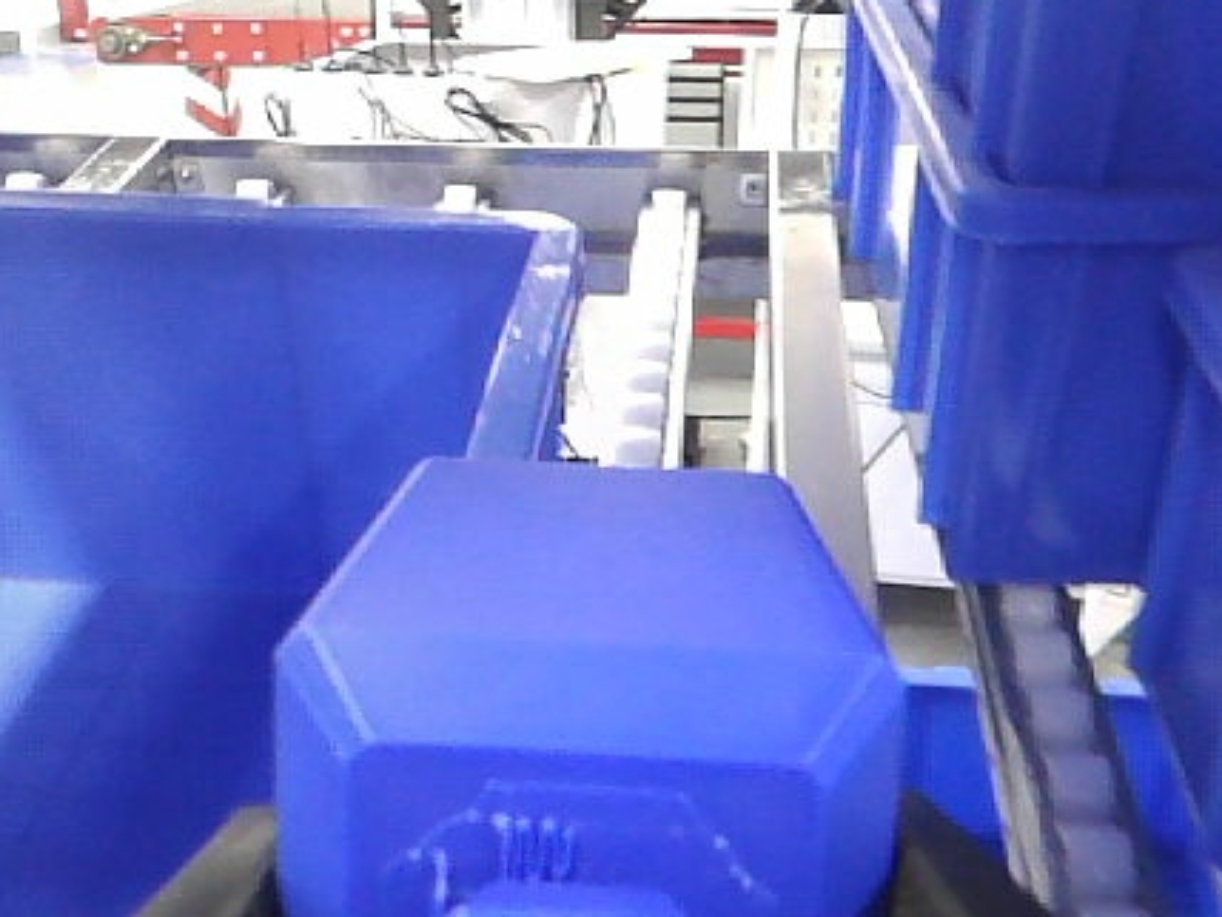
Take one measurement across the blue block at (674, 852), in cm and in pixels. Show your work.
Actual size ~ 4.3 cm
Opposite edges: (285, 831), (890, 864)
Apparent size = sqrt((890 - 285)**2 + (864 - 831)**2) = 606 px
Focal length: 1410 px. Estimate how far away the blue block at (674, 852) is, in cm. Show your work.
Distance = focal length * actual size / apparent size = 1410 * 4.3 / 606 = 10.0 cm
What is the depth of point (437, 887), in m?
0.093
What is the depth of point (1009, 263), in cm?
51.4
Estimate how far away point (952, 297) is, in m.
0.553
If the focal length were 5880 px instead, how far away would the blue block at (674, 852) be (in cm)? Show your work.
Distance = focal length * actual size / apparent size = 5880 * 4.3 / 606 = 41.7 cm
